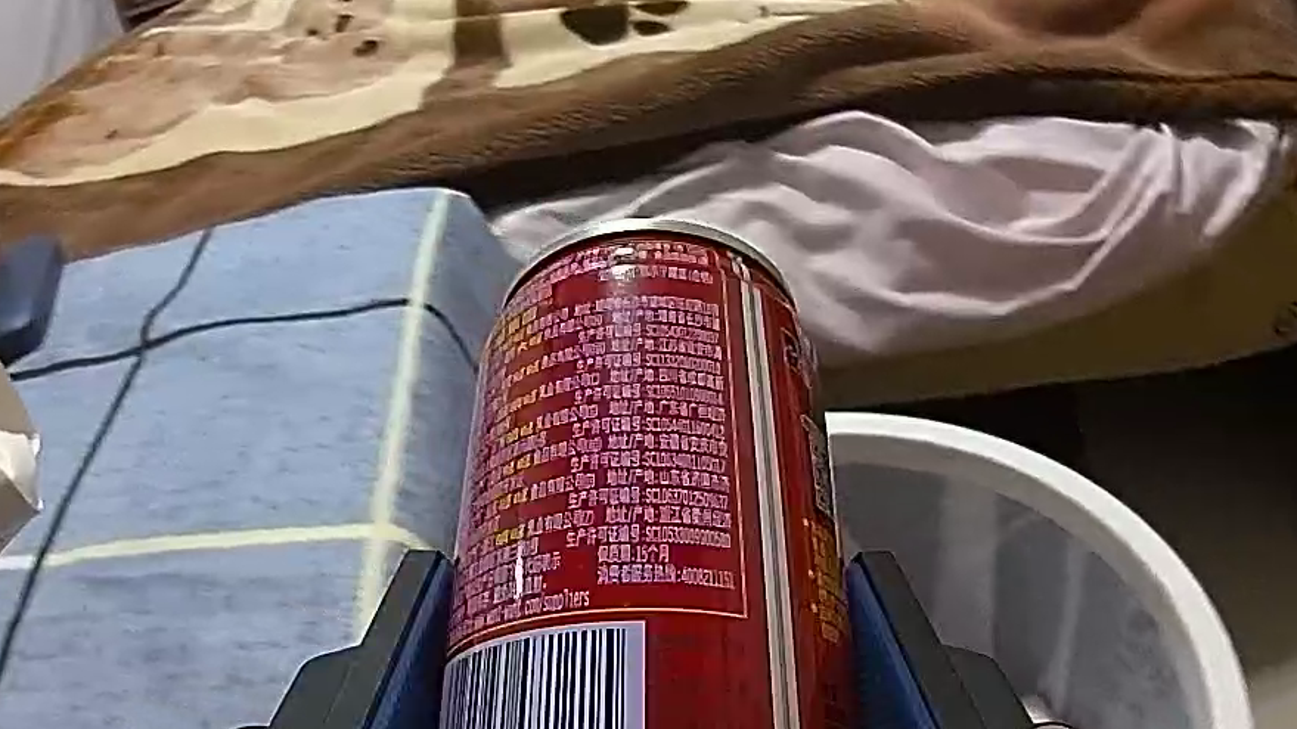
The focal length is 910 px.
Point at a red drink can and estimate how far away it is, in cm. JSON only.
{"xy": [647, 707], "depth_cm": 8.1}
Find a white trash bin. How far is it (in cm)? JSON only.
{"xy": [1024, 560], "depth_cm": 28.7}
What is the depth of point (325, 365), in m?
0.396
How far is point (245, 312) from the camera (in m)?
0.449
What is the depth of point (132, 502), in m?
0.336
